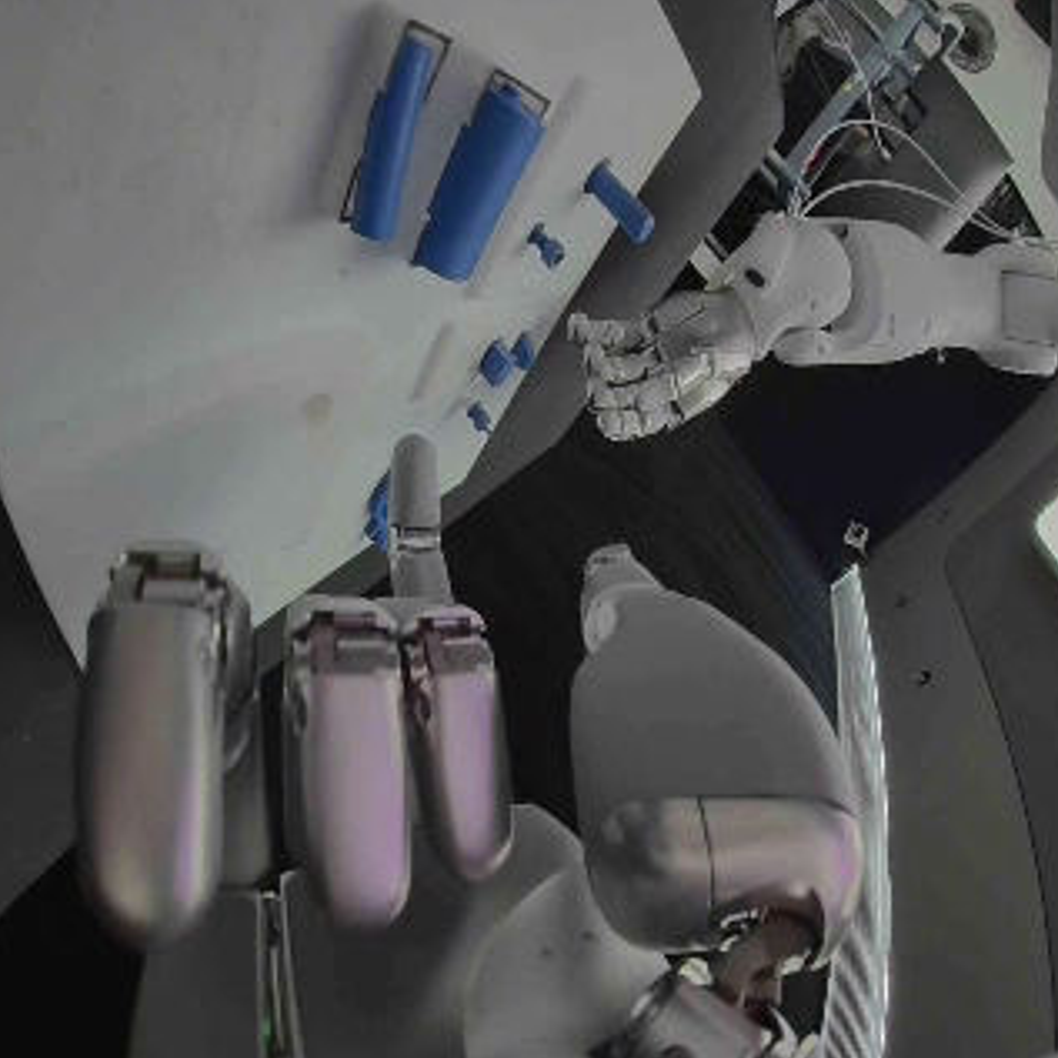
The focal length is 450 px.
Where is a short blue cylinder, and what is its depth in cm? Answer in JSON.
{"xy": [502, 138], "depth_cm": 12.6}
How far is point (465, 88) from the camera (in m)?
0.113
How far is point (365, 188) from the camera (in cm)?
11.4
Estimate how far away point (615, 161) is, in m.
0.237
